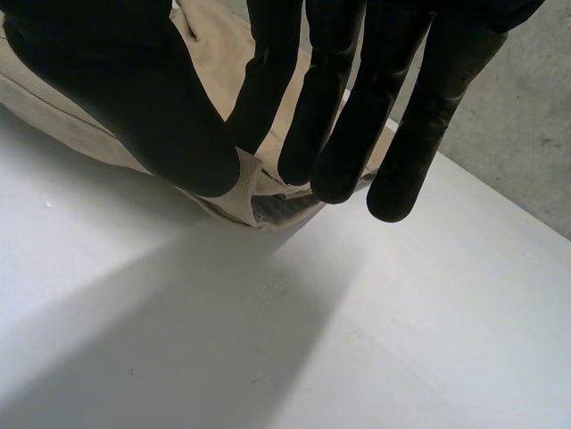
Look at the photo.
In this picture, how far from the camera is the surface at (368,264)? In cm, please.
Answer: 24 cm
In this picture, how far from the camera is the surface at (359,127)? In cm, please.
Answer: 13 cm
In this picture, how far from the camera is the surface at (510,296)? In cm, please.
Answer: 31 cm
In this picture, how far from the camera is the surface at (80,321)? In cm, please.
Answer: 13 cm
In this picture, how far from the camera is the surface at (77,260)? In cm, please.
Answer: 15 cm
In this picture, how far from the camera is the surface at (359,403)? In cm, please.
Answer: 16 cm
